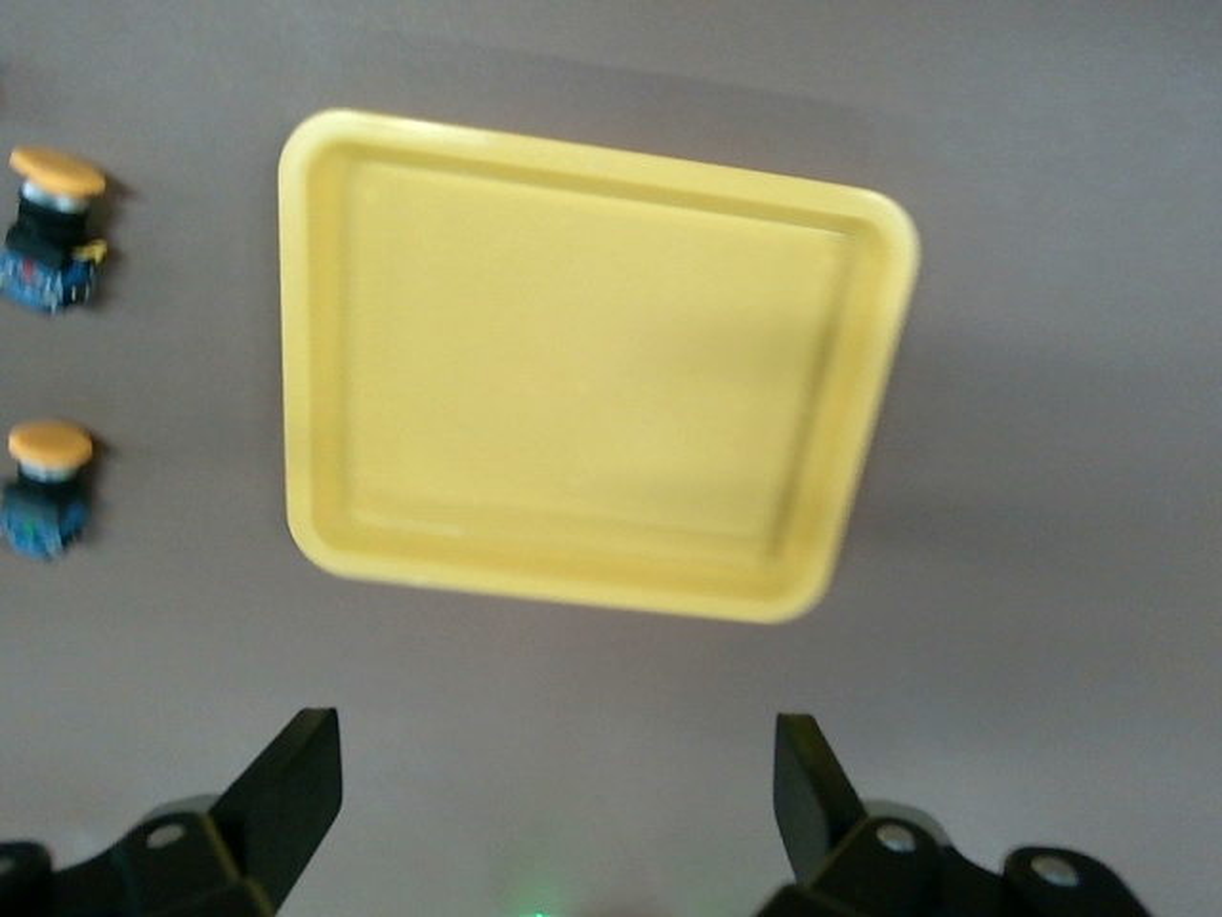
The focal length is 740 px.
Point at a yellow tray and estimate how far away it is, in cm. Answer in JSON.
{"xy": [587, 371], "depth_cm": 44.0}
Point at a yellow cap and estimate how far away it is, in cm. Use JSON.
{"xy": [44, 444], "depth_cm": 42.8}
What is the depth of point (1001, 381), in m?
0.445
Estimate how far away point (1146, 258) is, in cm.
41.9
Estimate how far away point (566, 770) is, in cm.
55.6
